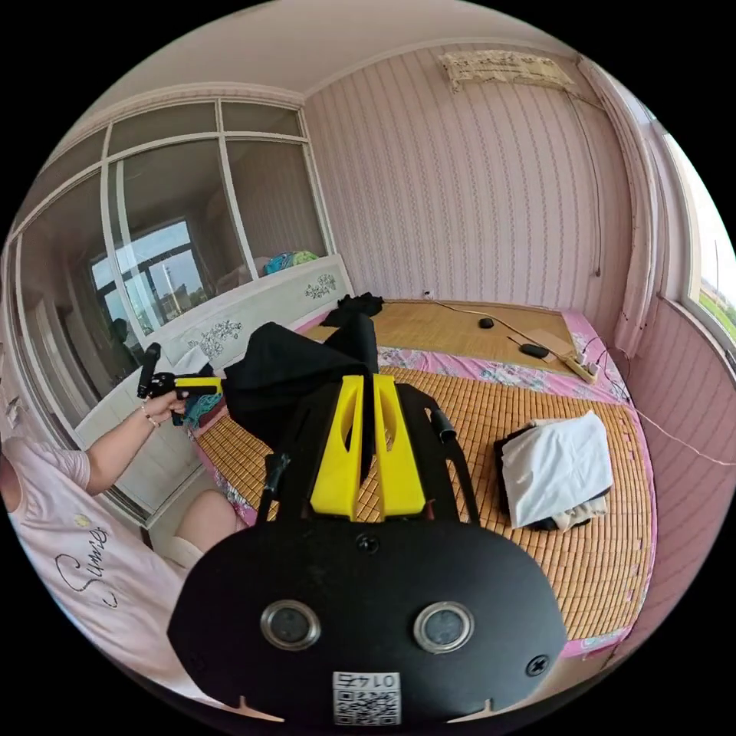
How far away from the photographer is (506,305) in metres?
1.365

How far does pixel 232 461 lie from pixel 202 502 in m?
0.218

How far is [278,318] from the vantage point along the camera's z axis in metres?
1.506

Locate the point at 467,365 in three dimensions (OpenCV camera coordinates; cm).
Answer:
(43.8, -4.4, 90.0)

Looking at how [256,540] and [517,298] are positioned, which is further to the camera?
[517,298]

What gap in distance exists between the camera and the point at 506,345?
955 millimetres

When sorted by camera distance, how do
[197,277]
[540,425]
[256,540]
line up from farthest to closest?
[197,277]
[540,425]
[256,540]

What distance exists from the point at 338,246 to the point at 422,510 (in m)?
2.258

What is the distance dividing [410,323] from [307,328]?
0.827 m

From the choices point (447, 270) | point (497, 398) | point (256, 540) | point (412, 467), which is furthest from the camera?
point (447, 270)

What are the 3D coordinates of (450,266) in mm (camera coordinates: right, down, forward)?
(641, -853, 1498)

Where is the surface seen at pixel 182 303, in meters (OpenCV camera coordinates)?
(-1.261, -0.485, 1.084)

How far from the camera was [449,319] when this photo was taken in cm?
132.4

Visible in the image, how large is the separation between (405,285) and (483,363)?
3.903ft

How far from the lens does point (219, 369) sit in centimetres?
119.0

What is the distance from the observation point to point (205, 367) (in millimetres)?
848

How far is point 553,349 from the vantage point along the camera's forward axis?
83.8 centimetres

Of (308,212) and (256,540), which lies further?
(308,212)

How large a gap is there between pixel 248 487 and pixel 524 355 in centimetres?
125.6

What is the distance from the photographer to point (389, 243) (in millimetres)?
1638

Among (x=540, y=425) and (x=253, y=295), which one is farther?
(x=253, y=295)

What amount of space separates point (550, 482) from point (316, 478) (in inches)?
21.19

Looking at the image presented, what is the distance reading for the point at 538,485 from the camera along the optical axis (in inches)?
13.62
